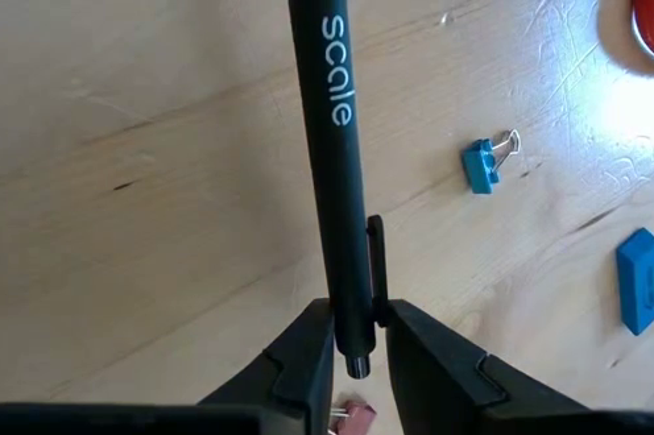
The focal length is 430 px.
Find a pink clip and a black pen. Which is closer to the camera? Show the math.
Pink clip: pixel (342, 425), depth ≈ 14.9 cm
Black pen: pixel (327, 145), depth ≈ 8.8 cm
Compare the depths: 8.8 < 14.9
Closer to the camera: black pen
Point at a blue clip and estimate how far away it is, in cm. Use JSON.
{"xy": [484, 161], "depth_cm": 14.9}
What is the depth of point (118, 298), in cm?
10.4
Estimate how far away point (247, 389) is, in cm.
6.2
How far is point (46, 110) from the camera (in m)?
0.088
